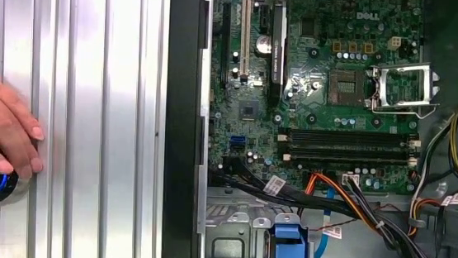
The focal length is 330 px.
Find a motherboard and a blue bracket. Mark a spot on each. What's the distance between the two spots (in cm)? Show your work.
Motherboard: at (299, 36), depth ≈ 37.1 cm
Blue bracket: at (290, 246), depth ≈ 22.9 cm
Difference across the image ≈ 20.7 cm
Depth difference = 37.1 − 22.9 = 14.2 cm
Total distance = √(difference across the image² + depth difference²) = √(20.7² + 14.2²) = 25.1 cm
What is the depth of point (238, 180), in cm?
31.6
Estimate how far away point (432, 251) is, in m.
0.320
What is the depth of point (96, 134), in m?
0.378
